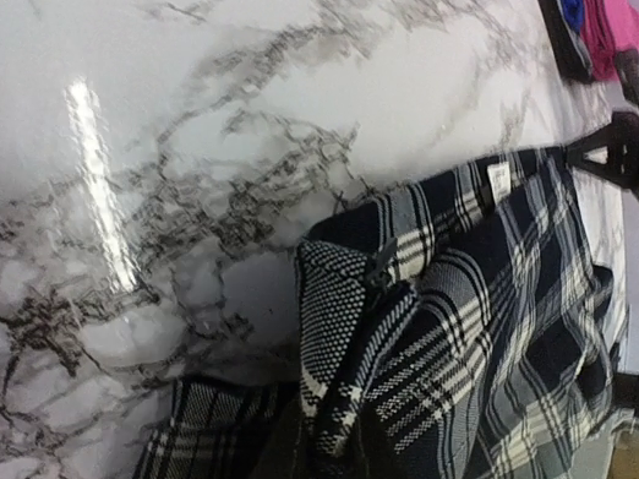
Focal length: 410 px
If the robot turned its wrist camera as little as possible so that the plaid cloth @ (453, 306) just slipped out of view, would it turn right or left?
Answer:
left
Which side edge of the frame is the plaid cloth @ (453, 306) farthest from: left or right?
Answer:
left
